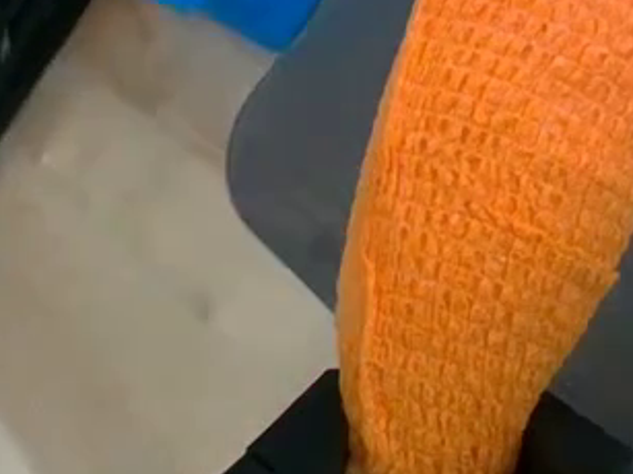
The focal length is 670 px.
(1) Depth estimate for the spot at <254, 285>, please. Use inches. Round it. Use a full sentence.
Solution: The estimated depth of the spot at <254, 285> from the camera is 10 in.
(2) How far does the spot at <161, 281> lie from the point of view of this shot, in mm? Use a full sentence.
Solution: Looking through the camera, the spot at <161, 281> is about 289 mm away.
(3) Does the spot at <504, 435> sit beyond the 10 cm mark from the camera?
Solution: No.
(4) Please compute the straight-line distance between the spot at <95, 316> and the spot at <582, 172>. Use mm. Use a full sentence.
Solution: Measured in 3D, the distance from the spot at <95, 316> to the spot at <582, 172> is 266 mm.
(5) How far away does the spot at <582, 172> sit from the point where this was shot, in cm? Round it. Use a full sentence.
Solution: The depth of the spot at <582, 172> is 7 cm.
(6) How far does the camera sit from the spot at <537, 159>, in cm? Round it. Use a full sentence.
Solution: Seen from the camera, the spot at <537, 159> lies at a depth of 7 cm.
